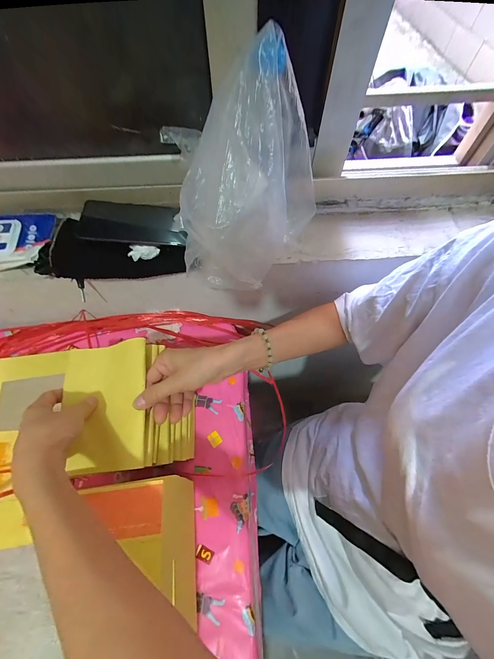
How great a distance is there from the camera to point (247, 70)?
0.23m

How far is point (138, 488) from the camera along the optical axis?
0.27m

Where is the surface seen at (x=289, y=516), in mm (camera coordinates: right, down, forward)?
(82, 363, 517)

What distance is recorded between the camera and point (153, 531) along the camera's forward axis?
254 millimetres

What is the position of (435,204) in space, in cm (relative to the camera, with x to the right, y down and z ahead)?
(31.0, -20.6, 43.8)

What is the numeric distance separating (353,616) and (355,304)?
49.1cm

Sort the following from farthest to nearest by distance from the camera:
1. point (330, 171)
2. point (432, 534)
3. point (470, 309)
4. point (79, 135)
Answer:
point (79, 135), point (330, 171), point (470, 309), point (432, 534)

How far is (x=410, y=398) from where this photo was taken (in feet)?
0.80

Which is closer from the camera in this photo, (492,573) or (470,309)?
(492,573)

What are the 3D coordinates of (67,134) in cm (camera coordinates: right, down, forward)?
(-42.4, -46.0, 62.9)

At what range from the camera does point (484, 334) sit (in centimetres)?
20.5

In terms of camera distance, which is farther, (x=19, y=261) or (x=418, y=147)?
(x=418, y=147)

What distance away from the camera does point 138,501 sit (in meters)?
0.27

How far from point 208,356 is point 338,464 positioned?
291 millimetres

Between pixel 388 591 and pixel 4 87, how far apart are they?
44.89 inches

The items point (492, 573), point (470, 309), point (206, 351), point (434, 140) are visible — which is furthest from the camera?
point (434, 140)

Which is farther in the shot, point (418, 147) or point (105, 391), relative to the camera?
point (418, 147)

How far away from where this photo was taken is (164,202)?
0.42 m

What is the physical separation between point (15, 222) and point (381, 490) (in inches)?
25.61

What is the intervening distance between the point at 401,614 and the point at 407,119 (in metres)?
1.39

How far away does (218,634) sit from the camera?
0.32 m

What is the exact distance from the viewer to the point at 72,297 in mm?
468

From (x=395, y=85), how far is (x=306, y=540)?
1.41 m
